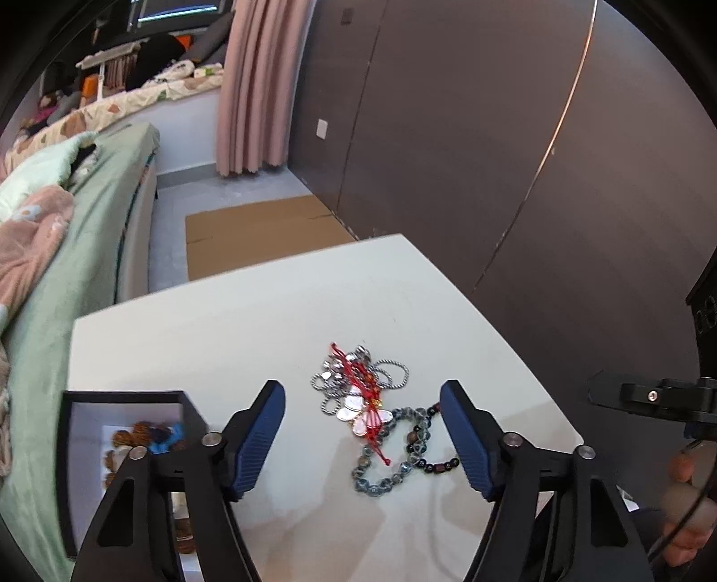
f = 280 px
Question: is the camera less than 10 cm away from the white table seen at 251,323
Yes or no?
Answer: No.

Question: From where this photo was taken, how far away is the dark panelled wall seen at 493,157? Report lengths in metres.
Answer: 0.529 m.

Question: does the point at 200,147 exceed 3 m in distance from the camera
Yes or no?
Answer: No.

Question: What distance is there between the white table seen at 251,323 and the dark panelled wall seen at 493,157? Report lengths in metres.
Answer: 0.633 m.

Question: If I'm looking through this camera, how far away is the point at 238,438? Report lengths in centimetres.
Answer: 7.2 cm.

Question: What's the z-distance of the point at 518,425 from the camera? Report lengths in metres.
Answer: 0.213 m.

